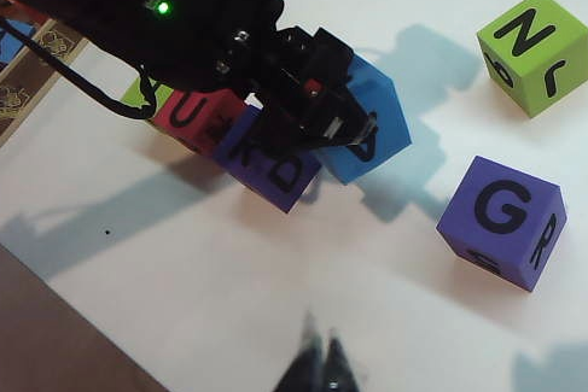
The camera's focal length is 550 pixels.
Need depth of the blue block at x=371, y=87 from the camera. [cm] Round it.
Maybe 30 cm.

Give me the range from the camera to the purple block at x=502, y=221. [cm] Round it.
Approximately 30 cm.

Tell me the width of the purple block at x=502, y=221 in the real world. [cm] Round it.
6 cm or so.

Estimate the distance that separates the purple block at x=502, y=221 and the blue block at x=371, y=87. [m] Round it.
0.10 m

